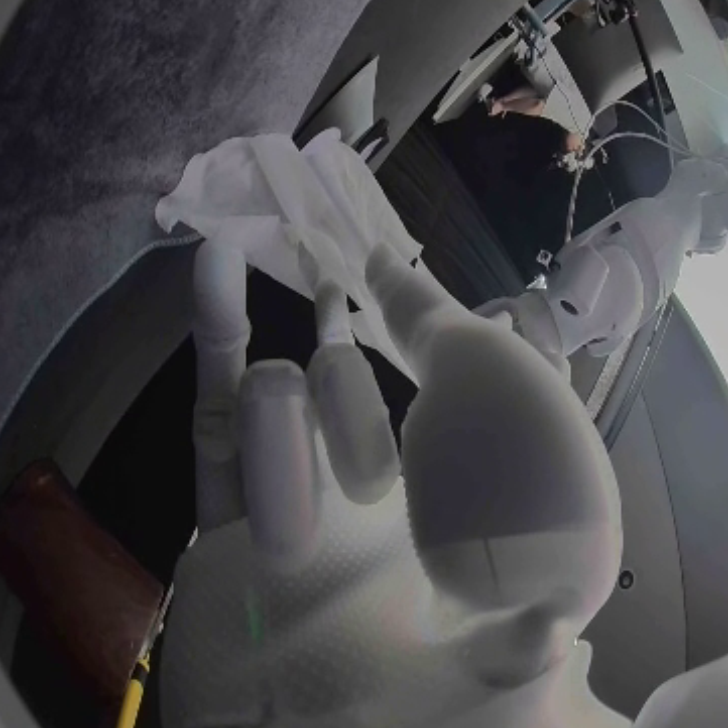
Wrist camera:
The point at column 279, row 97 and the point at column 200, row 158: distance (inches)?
2.3

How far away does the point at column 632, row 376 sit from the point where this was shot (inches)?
18.1

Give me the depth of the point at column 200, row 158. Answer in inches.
4.6

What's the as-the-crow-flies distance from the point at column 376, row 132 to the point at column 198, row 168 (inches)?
12.1

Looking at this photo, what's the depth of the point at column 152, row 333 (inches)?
7.9

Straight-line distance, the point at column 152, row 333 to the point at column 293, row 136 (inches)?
7.0

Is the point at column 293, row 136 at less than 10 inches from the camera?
Yes

